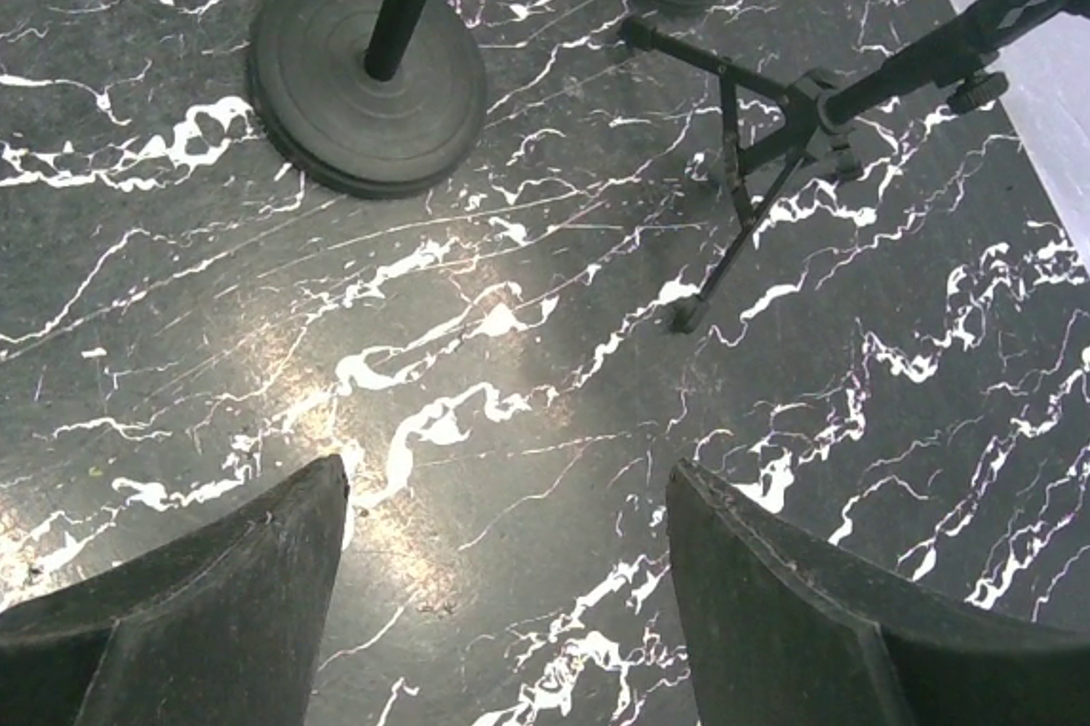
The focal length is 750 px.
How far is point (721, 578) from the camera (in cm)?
10.8
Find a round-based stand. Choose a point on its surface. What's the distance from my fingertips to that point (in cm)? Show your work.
Where the fingertips would meet: at (503, 475), depth: about 14.9 cm
Round-based stand: at (371, 139), depth: about 34.4 cm
Forward = object depth - fingertip depth = 34.4 - 14.9 = 19.5 cm
Right of the fingertips: about -6.3 cm
Down from the fingertips: about -12.9 cm
Distance = sqrt(forward^2 + right^2 + down^2) = sqrt(19.5^2 + (-6.3)^2 + (-12.9)^2) = 24.2 cm
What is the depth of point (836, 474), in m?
0.449
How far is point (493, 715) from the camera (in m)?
0.351
